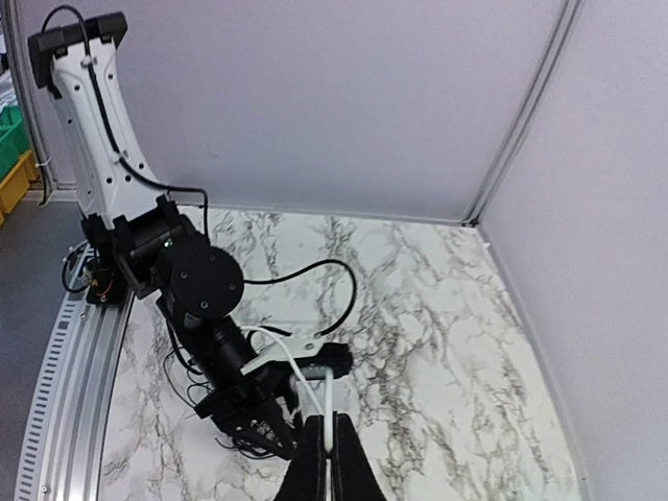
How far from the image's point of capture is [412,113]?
0.67 meters

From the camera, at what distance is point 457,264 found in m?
0.71

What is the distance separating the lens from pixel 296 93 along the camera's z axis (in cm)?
61.5

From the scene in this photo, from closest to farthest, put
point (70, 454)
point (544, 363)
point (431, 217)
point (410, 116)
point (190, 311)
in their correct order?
point (190, 311) < point (70, 454) < point (544, 363) < point (410, 116) < point (431, 217)

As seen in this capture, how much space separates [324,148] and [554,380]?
0.64m

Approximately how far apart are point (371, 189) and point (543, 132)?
15.73 inches

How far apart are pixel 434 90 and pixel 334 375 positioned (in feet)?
1.87

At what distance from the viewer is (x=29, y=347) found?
416 millimetres

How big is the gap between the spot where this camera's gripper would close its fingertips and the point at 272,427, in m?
0.24

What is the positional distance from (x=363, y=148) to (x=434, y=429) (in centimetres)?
53.6

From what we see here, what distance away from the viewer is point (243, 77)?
58.2 centimetres

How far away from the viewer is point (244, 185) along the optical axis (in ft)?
2.46

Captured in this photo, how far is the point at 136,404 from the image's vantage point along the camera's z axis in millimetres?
408

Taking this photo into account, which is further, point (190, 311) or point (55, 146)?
point (55, 146)

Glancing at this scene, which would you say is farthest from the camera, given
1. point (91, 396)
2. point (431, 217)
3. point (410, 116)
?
point (431, 217)

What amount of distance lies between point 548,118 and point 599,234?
0.875 feet

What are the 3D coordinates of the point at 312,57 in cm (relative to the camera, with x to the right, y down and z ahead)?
(-2.2, -33.0, 56.9)

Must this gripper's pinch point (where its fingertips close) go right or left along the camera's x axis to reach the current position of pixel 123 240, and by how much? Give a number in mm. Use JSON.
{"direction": "left", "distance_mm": 182}

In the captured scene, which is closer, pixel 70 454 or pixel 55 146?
pixel 70 454

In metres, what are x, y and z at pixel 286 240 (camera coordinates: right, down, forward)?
(-0.073, -0.013, 0.674)

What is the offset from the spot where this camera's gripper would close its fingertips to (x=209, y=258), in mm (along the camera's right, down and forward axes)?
(-89, -44, 170)

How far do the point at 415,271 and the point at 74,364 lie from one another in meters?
0.61

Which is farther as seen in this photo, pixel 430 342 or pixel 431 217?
pixel 431 217

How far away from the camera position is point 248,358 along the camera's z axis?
316 mm

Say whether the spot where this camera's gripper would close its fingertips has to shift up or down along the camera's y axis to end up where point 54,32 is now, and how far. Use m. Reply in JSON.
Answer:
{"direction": "up", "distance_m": 0.242}

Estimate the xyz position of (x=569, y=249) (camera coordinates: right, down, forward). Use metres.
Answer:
(0.443, 0.005, 0.551)

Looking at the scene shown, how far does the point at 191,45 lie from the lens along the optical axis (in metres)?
0.52
